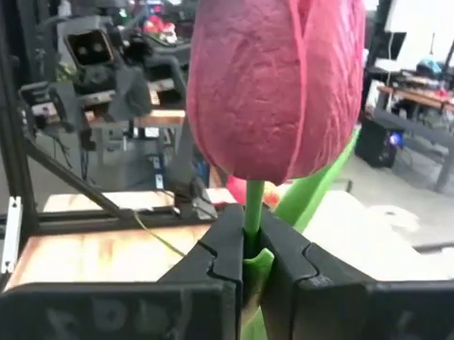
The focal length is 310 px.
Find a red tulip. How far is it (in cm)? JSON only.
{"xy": [274, 86], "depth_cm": 7.3}
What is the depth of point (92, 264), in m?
0.637
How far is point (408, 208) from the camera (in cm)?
253.4
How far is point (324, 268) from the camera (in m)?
0.062
